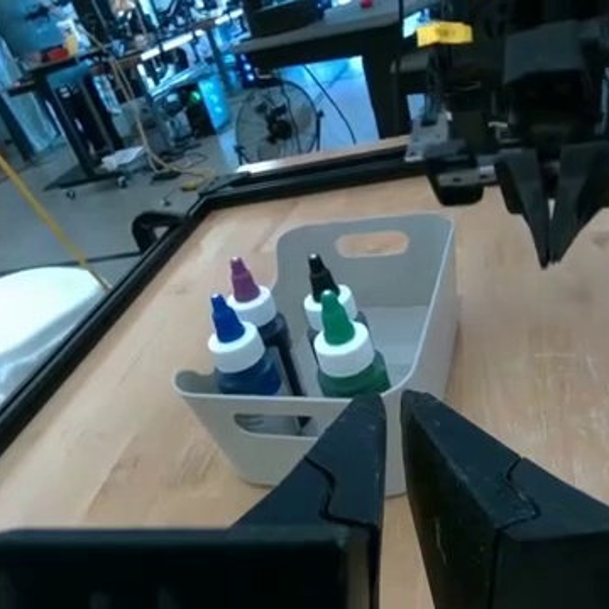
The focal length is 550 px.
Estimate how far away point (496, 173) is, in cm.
37.1
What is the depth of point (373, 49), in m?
1.141
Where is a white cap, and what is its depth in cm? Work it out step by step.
Position in the image: (344, 357)
Edge pixels: (318, 358), (370, 343)
Size in pixels = sqrt((370 - 318)^2 + (358 - 343)^2) = 54 px
Actual size: about 2.6 cm
Distance = focal length * actual size / size in pixels = 550 * 2.6 / 54 = 26.5 cm
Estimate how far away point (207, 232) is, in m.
0.747
